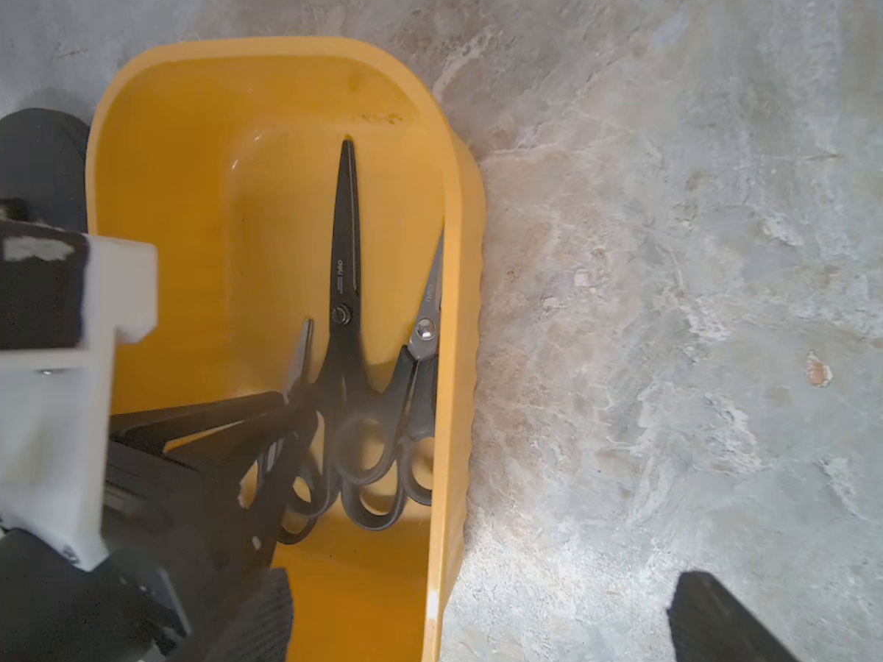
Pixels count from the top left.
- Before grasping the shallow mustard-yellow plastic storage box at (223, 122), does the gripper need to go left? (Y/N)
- Y
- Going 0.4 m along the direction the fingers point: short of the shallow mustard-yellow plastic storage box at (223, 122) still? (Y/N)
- N
